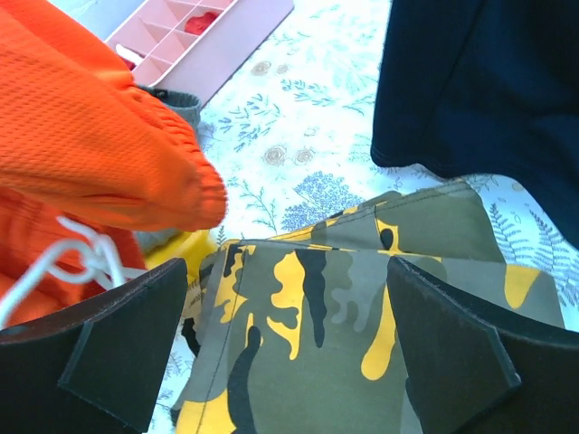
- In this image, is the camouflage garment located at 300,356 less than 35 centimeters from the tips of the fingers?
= Yes.
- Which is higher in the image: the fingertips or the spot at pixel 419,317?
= The fingertips.
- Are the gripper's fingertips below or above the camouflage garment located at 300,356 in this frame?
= Above.
